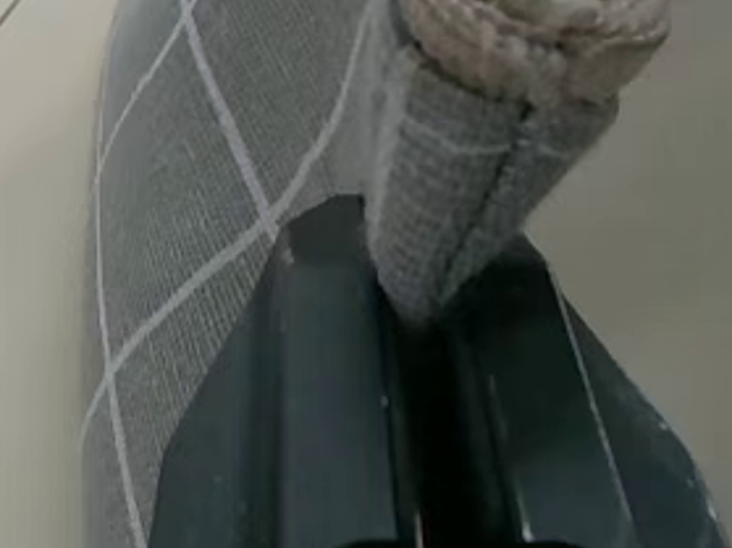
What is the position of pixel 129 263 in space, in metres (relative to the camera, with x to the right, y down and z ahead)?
(-0.038, -0.002, 0.164)

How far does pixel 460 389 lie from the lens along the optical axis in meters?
0.07

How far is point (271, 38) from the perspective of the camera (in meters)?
0.14

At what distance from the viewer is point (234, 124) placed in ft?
0.47

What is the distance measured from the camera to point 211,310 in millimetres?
135

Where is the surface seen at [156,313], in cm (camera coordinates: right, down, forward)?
(-3.1, 0.5, 15.0)

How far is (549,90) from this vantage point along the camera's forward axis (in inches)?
2.37

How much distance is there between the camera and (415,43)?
6.1 cm

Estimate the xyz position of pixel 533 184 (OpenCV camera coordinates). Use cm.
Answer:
(1.0, -0.6, 6.6)

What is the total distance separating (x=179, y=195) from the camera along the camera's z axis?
6.06 inches

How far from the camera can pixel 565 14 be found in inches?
2.36

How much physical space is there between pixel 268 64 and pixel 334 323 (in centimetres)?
7.9

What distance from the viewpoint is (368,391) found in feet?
0.22
